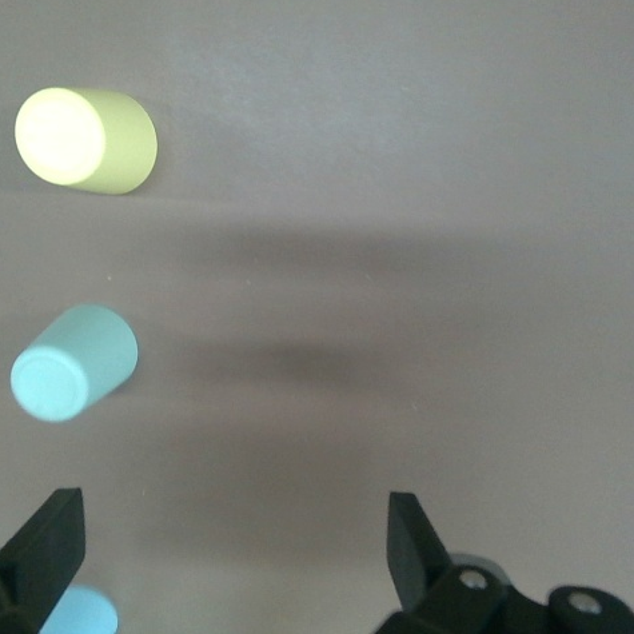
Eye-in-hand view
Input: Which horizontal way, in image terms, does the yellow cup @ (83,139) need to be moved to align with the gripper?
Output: right
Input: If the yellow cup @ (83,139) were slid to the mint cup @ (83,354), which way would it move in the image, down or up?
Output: down
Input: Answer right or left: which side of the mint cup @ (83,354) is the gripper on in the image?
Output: right
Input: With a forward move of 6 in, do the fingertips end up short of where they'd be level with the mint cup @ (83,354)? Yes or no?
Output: Yes.
